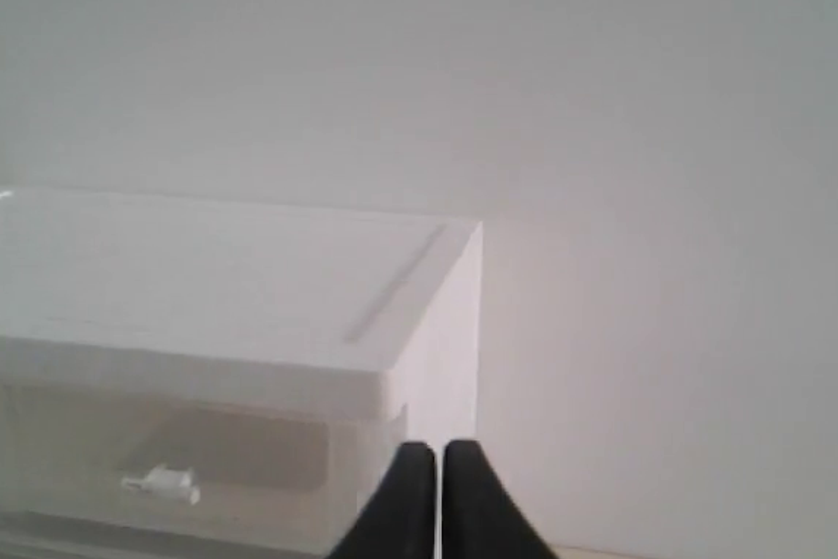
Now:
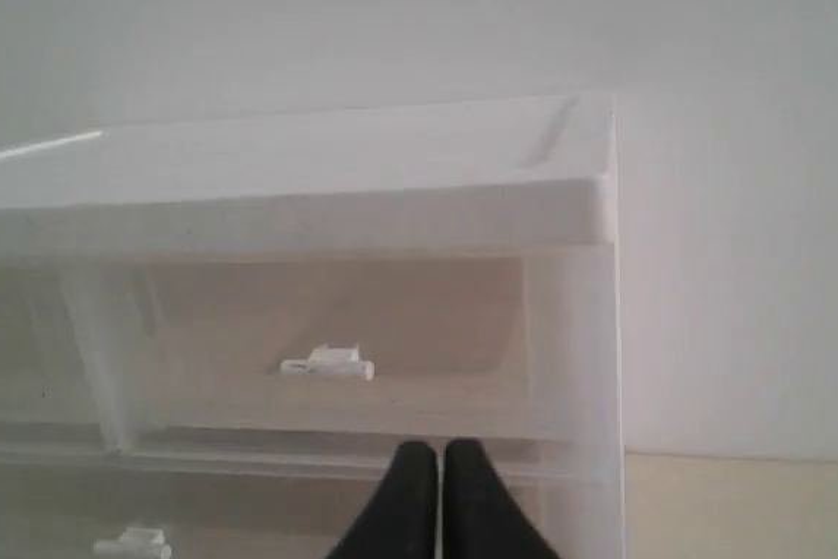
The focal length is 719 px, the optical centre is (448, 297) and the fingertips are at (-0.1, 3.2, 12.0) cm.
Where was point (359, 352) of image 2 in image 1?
[190, 477]
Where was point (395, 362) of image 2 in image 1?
[222, 484]
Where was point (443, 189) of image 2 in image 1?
[264, 364]
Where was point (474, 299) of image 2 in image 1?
[292, 441]
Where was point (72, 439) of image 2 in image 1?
out of view
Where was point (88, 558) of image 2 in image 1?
out of view
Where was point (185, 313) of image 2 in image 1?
[42, 423]
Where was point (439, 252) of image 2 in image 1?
[256, 411]
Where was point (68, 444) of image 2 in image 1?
out of view
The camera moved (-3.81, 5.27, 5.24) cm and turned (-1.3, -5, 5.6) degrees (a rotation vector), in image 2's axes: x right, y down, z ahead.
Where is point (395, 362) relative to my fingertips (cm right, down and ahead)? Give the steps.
Match in image 1: (222, 484)
Lens distortion: small
Without the rotation = (222, 484) rotated by (1.3, 5, -5.6) degrees = (308, 480)
Parallax in y = 480 − 362 = 118 px
Pixels from centre = 480 − 297 = 183 px
Depth = (focal length × move down − pixels from centre × move ahead) ÷ parallax = (719 × 5.27 − 183 × 5.24) ÷ 118 = (3789.13 − 958.92) ÷ 118 = 2830.21 ÷ 118 = 24.0 cm
Right of the camera = (x − centre x) × depth ÷ focal length = (395 − 448) × 24.0 ÷ 719 = -1.8 cm
Down from the camera = (y − centre y) × depth ÷ focal length = (362 − 297) × 24.0 ÷ 719 = 2.2 cm
Offset = (right, down, depth) − fingertips = (-1.8, 2.2, 24.0) − (-0.1, 3.2, 12.0) = (-1.7, -1.0, 12.0) cm
Would closing now pinch that exact spot? no
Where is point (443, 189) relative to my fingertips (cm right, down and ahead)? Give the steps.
Match in image 1: (264, 364)
Lens distortion: small
Without the rotation = (264, 364) rotated by (1.3, 5, -5.6) degrees = (336, 361)
Parallax in y = 361 − 189 = 172 px
Pixels from centre = 361 − 297 = 64 px
Depth = (focal length × move down − pixels from centre × move ahead) ÷ parallax = (719 × 5.27 − 64 × 5.24) ÷ 172 = (3789.13 − 335.36) ÷ 172 = 3453.77 ÷ 172 = 20.1 cm
Right of the camera = (x − centre x) × depth ÷ focal length = (443 − 448) × 20.1 ÷ 719 = -0.1 cm
Down from the camera = (y − centre y) × depth ÷ focal length = (189 − 297) × 20.1 ÷ 719 = -3.0 cm
Offset = (right, down, depth) − fingertips = (-0.1, -3.0, 20.1) − (-0.1, 3.2, 12.0) = (0.0, -6.2, 8.1) cm
Would closing now pinch that exact spot? no
